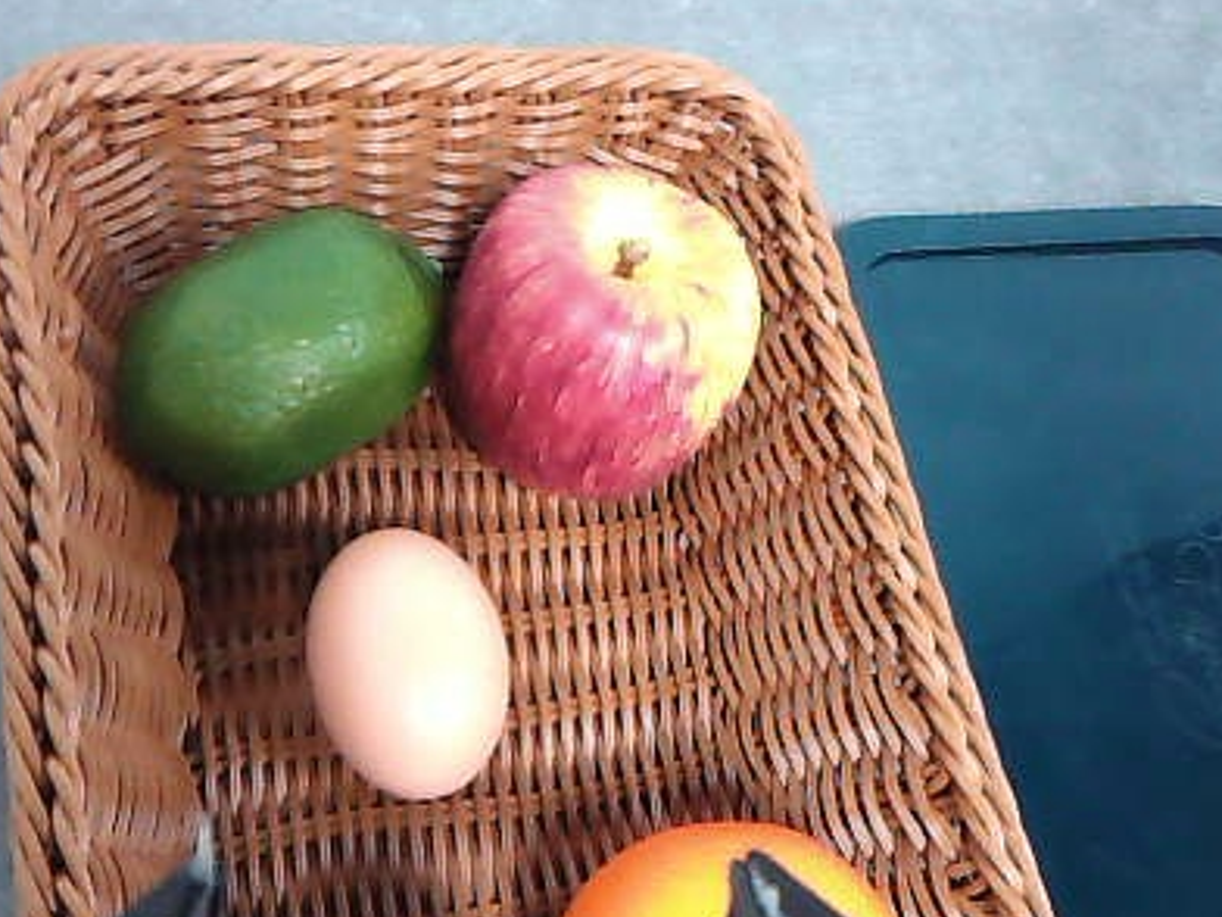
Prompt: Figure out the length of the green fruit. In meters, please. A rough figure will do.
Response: 0.08 m

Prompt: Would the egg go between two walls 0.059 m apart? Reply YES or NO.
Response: YES

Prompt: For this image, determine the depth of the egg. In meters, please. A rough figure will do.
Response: 0.30 m

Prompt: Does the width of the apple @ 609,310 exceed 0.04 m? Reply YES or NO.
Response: YES

